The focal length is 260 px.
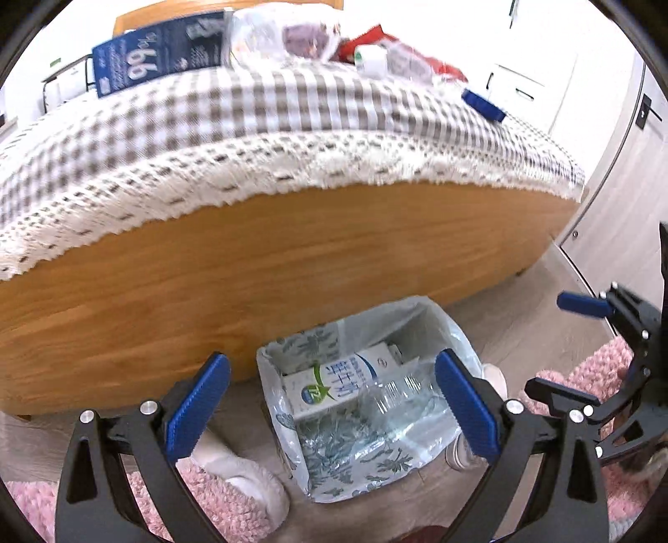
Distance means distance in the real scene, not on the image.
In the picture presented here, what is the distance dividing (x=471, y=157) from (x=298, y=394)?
1.258 ft

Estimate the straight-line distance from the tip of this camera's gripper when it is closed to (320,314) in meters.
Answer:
0.16

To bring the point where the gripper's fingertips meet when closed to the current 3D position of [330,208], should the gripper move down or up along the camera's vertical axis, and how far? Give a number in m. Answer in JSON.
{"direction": "up", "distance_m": 0.084}

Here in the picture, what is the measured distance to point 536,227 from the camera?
1.299ft

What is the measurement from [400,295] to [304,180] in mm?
241

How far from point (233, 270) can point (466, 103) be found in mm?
276

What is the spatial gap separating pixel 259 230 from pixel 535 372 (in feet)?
2.56

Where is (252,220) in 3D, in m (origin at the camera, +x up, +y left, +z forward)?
(0.038, 0.049, 0.150)

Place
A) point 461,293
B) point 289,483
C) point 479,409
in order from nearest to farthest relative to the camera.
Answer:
point 479,409 → point 289,483 → point 461,293

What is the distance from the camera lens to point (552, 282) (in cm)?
77.3

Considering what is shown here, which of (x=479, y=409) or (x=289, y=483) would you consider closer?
(x=479, y=409)

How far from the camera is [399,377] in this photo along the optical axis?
397mm

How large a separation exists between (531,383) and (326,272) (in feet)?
0.61

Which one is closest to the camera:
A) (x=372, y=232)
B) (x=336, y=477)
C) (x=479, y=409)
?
(x=479, y=409)

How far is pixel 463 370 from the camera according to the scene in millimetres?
90

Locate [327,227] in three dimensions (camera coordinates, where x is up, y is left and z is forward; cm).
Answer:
(3.9, 0.3, 18.2)

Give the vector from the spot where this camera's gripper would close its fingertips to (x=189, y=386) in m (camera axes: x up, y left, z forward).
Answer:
(-0.003, 0.051, -0.053)

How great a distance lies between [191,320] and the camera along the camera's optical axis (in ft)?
0.66

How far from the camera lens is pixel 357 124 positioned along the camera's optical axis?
0.14 m

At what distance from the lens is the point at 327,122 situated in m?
0.13

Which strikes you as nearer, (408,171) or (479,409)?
(479,409)

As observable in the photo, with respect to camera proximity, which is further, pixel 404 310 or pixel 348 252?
pixel 404 310

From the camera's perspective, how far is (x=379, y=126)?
146mm

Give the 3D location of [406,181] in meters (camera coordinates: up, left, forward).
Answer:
(0.074, -0.055, 0.174)

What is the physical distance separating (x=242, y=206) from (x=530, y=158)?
1.115ft

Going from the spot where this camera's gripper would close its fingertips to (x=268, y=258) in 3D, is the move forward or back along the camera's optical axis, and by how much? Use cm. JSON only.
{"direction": "forward", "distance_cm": 5.3}

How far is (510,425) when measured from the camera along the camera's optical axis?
2.20 inches
